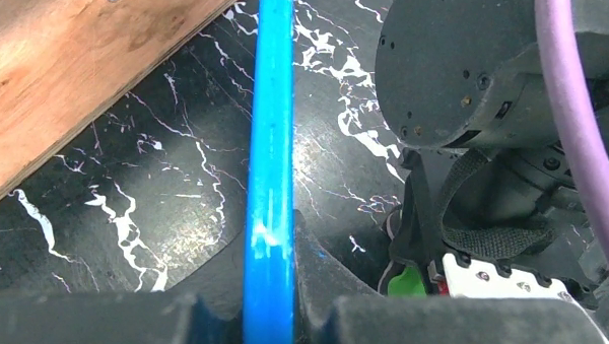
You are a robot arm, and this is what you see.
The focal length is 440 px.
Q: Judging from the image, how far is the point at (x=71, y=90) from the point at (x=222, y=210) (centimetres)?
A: 13.8 centimetres
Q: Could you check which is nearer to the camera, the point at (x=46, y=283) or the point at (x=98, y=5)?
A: The point at (x=46, y=283)
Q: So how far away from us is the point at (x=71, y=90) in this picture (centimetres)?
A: 30.4 centimetres
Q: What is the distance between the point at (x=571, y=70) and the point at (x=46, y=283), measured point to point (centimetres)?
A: 30.1 centimetres
